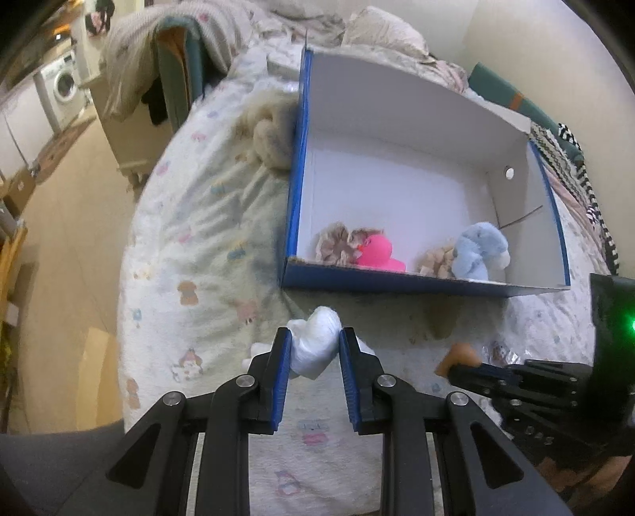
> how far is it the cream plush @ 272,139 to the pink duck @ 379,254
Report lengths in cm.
18.7
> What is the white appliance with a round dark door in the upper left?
A washing machine
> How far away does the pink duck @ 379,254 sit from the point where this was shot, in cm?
21.7
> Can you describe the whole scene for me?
A black gripper with blue tips holds something soft and white above a bed covered in a pale, cartoon-patterned sheet. An open box with a few small plush toys inside sits on the bed, and another dark robotic gripper is at the right. Rumpled bedding lies at the back, and a washing machine can be seen in the far left of the room.
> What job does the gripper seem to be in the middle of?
Putting soft toys into a box
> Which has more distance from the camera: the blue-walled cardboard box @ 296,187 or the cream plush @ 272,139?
cream plush
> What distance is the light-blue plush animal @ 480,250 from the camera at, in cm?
21.8
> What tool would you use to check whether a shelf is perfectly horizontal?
A spirit level
